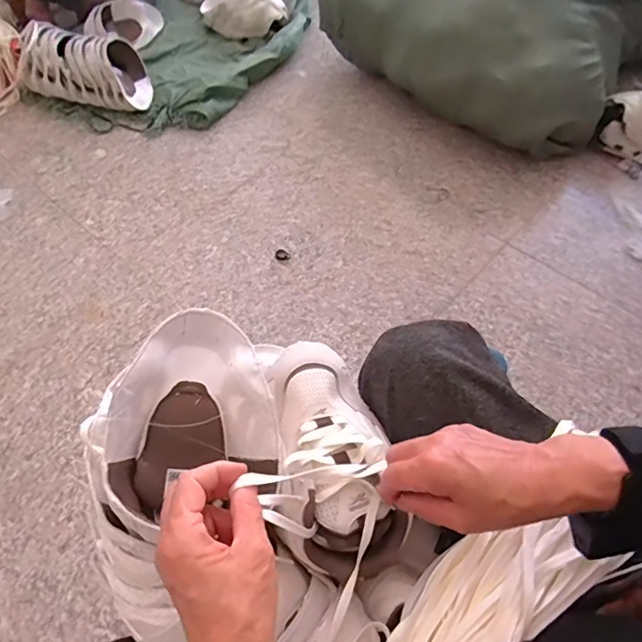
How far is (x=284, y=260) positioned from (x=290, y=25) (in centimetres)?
82.9

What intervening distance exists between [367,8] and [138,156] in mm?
668

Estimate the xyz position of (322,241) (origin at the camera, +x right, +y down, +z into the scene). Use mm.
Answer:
(3, -178, 1132)

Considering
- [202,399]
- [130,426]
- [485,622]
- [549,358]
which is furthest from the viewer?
[549,358]

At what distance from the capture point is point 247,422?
45.8 cm

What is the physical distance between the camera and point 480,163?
1240mm

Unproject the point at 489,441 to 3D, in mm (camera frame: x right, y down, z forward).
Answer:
(121, 87, 357)

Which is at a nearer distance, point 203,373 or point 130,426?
point 130,426

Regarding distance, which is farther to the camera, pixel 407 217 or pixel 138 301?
pixel 407 217

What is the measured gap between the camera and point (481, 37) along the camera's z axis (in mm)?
1051

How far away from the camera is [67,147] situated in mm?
1332

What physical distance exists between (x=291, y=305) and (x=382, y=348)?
22.40 inches

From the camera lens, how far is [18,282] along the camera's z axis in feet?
3.600

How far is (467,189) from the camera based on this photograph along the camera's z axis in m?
1.200

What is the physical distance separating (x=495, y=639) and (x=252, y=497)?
0.645 feet

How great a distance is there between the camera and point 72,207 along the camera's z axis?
1216 millimetres

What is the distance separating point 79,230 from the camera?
1179 millimetres

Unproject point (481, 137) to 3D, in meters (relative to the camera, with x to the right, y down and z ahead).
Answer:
(0.389, -0.444, 1.239)

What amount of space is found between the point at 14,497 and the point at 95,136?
958mm

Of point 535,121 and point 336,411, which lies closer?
point 336,411

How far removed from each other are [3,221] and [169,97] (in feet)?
1.772

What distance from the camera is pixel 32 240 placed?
3.828 feet

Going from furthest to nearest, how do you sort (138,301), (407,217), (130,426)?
(407,217), (138,301), (130,426)
